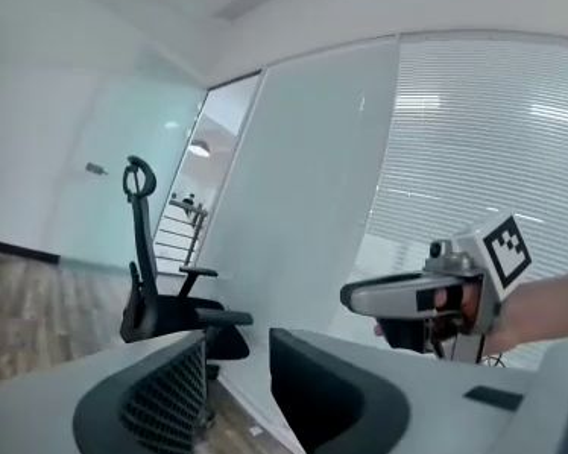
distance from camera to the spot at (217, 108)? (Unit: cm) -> ~249 centimetres.
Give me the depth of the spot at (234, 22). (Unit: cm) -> ~237 centimetres.
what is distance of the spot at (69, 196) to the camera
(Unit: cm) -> ~150 centimetres.
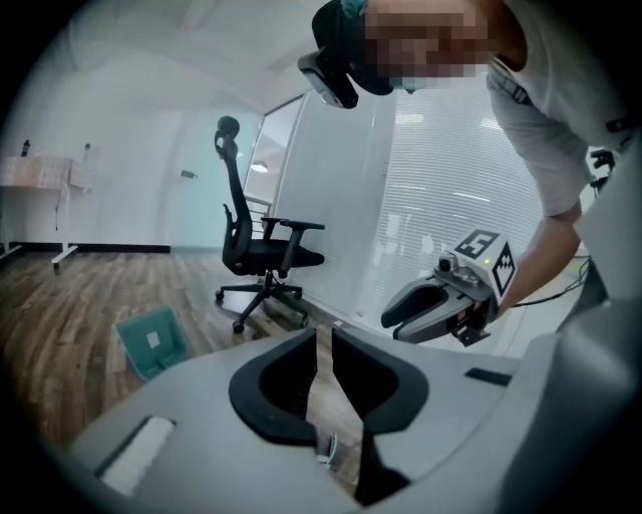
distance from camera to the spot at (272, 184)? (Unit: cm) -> ~243 centimetres.
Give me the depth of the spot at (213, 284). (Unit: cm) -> ~113 centimetres.
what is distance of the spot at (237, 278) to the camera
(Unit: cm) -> ~139 centimetres.
